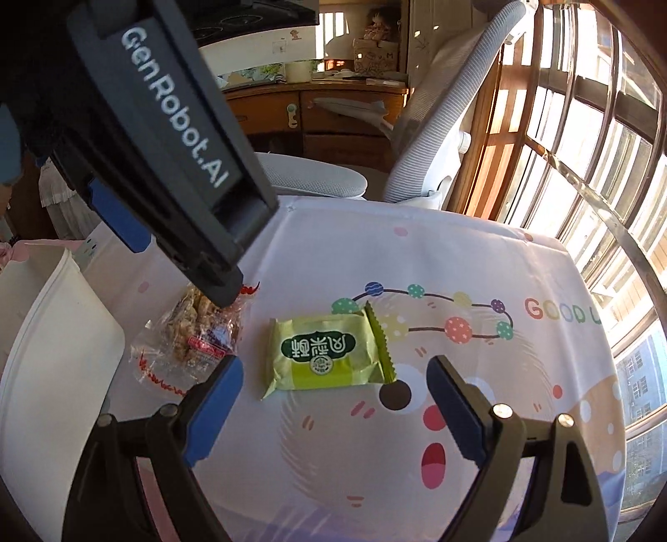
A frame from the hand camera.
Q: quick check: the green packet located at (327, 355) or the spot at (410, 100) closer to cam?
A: The green packet located at (327, 355), it seems.
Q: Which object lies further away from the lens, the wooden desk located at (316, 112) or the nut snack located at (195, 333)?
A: The wooden desk is farther.
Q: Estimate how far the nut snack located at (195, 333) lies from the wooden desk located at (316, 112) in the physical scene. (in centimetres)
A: 81.6 cm or so.
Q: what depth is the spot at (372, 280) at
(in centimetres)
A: Close to 17.7 cm.
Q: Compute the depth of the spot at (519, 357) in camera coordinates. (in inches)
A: The camera is 5.2 in from the spot at (519, 357).
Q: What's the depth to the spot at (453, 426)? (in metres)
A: 0.078 m from the camera.
